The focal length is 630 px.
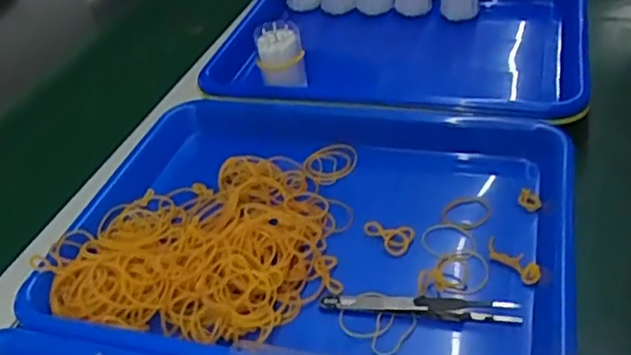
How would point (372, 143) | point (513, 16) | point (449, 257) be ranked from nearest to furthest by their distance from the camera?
1. point (449, 257)
2. point (372, 143)
3. point (513, 16)

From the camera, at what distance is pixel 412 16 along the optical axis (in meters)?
0.66

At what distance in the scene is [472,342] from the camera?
0.37 metres

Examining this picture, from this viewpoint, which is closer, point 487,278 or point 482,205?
point 487,278

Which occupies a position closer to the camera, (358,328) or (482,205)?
(358,328)

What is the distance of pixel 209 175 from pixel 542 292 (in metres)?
0.30

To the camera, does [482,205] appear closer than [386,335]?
No

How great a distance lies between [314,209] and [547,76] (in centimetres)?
26.0

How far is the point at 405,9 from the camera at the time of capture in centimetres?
65.7

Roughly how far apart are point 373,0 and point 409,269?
0.35 metres

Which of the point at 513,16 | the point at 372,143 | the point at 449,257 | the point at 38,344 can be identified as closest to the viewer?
the point at 38,344

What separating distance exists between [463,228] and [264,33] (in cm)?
23.5

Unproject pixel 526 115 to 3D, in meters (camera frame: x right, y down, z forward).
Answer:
(0.158, -0.046, 0.474)

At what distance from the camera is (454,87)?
2.110 ft

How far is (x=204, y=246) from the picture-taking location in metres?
0.41

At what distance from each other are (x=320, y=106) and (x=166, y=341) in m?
0.24

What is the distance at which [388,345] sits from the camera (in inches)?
14.46

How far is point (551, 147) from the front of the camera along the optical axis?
46.3 centimetres

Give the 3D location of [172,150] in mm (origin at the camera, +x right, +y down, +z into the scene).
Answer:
(-120, -23, 533)

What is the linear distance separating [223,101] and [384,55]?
20.1cm

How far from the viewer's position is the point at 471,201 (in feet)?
1.48

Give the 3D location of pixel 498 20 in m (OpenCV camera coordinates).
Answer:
(0.192, -0.165, 0.668)

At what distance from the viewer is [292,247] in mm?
408
